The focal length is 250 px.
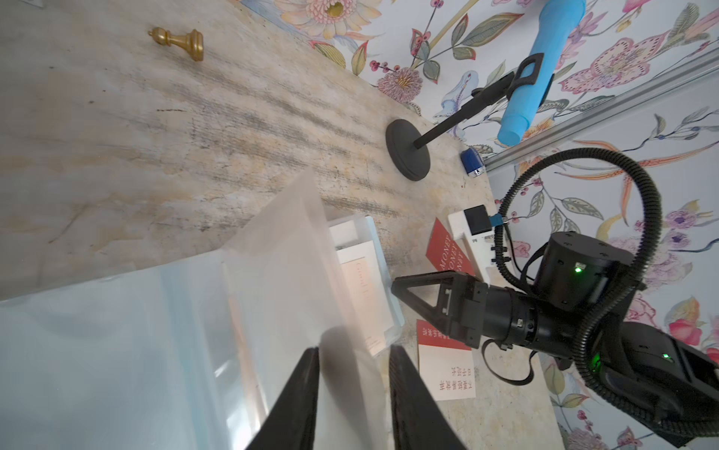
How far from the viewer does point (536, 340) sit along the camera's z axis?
25.7 centimetres

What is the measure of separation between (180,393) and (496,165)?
868 millimetres

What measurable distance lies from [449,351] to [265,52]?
0.468m

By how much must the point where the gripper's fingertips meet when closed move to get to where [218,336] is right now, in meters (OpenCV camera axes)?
(-0.110, 0.037, 0.106)

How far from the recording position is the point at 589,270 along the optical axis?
0.220 m

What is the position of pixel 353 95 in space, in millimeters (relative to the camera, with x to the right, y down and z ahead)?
(-4, -190, 414)

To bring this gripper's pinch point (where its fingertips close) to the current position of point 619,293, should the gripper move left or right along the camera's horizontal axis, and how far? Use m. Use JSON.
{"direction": "right", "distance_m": 0.216}

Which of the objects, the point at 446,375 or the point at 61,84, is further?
the point at 446,375

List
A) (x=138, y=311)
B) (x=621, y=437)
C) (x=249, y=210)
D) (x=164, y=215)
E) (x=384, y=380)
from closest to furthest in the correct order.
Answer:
(x=138, y=311)
(x=164, y=215)
(x=249, y=210)
(x=384, y=380)
(x=621, y=437)

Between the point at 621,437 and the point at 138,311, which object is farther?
the point at 621,437

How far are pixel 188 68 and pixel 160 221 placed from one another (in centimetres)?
14.9

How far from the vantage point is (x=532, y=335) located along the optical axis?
26.2 centimetres

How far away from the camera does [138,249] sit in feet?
0.604

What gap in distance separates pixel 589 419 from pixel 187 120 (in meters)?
0.938

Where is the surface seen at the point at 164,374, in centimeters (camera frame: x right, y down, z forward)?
(-13.3, 10.1, 17.4)

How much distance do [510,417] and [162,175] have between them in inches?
24.31

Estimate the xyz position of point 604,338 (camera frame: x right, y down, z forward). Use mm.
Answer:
(223, 100, 226)

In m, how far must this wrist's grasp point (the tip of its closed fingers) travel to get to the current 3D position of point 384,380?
0.238

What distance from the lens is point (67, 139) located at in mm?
176

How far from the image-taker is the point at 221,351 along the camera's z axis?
199 millimetres

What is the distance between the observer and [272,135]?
0.288m

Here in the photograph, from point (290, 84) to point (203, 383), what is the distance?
0.313 metres

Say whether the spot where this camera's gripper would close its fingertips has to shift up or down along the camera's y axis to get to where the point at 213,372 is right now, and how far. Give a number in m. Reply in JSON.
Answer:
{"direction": "down", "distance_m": 0.059}

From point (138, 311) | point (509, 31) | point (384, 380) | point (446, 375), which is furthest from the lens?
point (509, 31)

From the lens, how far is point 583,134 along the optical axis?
0.642 meters

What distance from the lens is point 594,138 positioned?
62.6 cm

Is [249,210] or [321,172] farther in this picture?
[321,172]
